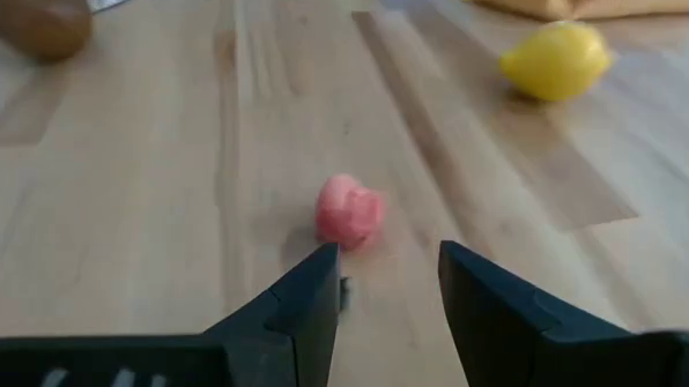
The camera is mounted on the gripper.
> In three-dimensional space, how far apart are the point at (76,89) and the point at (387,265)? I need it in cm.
About 21.3 cm, straight-line.
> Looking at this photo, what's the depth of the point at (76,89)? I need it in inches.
About 9.0 in from the camera.
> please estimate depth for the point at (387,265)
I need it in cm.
15.0 cm, roughly.
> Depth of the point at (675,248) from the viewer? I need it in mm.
That's 155 mm.
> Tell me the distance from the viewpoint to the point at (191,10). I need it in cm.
30.7 cm, roughly.
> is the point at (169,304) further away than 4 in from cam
Yes.
